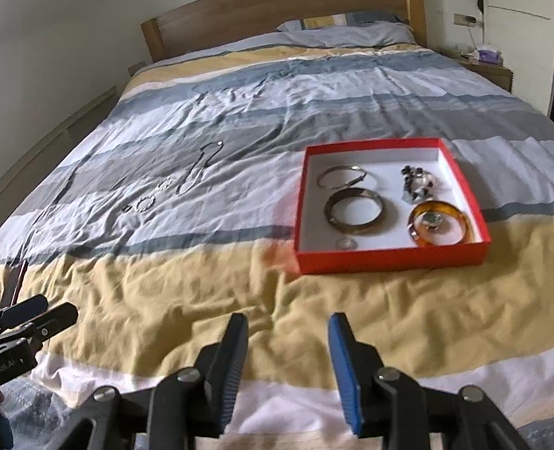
What's the range from the camera to the spot at pixel <50, 268>? Use a full sentence.
From the viewpoint of this photo, the spot at pixel <50, 268> is 406 mm away.

Depth of the spot at pixel <205, 142> from the viewer? Tell me briefly.
The spot at pixel <205, 142> sits 604 mm from the camera.

From the camera's viewpoint, is the spot at pixel <164, 202> closer in than the spot at pixel <185, 357>?
No.

Estimate the real-world distance between the spot at pixel <164, 202> and the spot at pixel <50, 268>. Use a full sentence.
The Euclidean distance from the spot at pixel <164, 202> to the spot at pixel <50, 268> measures 264 mm.

What depth would a depth sensor at the camera report for the spot at pixel <103, 244>? Tell me briefly.
The spot at pixel <103, 244> sits 414 mm from the camera.

